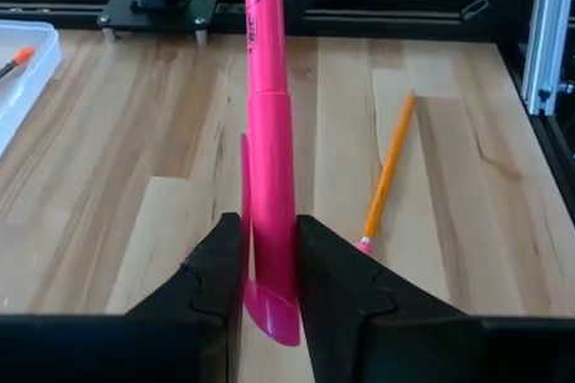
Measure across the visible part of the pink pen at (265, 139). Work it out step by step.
Actual size ~ 1.1 cm
Edge pixels: (247, 140), (292, 139)
Apparent size = sqrt((292 - 247)**2 + (140 - 139)**2) = 45 px
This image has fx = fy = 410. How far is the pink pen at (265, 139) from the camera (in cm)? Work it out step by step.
Depth = focal length * actual size / apparent size = 410 * 1.1 / 45 = 10.0 cm
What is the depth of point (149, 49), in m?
0.450
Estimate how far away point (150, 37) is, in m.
0.466
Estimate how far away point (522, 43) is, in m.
0.409
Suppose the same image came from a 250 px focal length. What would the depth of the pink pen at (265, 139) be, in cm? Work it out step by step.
Depth = focal length * actual size / apparent size = 250 * 1.1 / 45 = 6.1 cm
